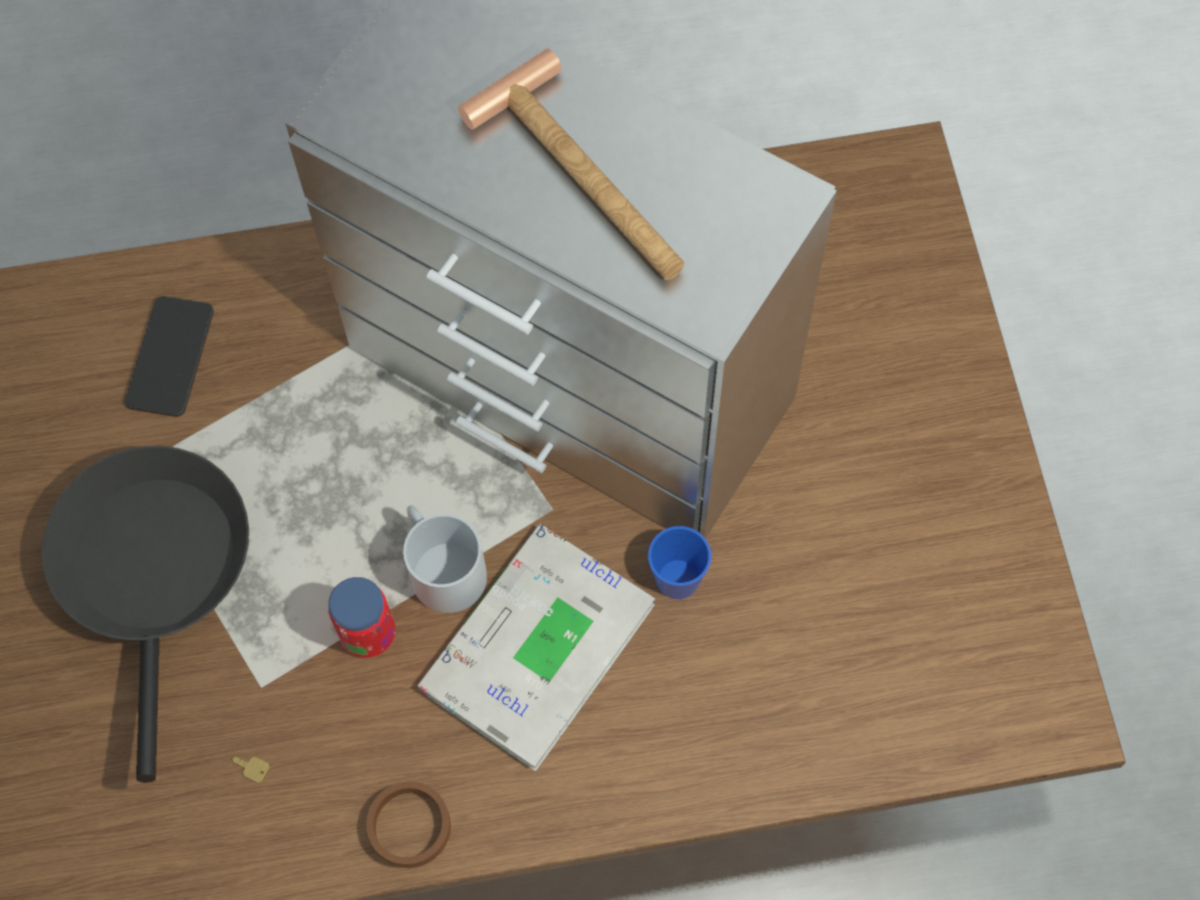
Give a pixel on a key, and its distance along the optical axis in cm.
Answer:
(253, 768), 211.9 cm

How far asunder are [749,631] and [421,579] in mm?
384

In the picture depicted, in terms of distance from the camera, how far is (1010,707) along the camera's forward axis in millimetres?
2139

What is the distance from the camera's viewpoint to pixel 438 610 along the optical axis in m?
2.188

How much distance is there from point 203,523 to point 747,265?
786mm

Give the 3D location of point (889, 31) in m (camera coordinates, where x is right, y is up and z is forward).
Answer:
(0.511, 0.739, 3.332)

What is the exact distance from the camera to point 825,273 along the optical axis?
7.744 feet

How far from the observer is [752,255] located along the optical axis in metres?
1.821

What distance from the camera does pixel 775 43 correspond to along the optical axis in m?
3.325

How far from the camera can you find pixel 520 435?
2.237 m

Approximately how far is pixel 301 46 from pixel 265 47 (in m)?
0.064

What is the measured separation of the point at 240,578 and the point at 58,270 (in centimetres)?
48.6

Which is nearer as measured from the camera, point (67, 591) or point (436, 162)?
point (436, 162)

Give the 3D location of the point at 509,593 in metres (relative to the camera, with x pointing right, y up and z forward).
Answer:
(-0.104, -0.165, 2.176)

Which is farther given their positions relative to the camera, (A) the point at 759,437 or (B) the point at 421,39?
(A) the point at 759,437

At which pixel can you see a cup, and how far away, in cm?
(679,561), 220.9 cm

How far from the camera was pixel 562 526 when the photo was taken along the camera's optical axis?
2232 millimetres

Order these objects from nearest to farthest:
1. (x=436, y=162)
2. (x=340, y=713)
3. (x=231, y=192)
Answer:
(x=436, y=162) < (x=340, y=713) < (x=231, y=192)

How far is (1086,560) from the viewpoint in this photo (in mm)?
2940
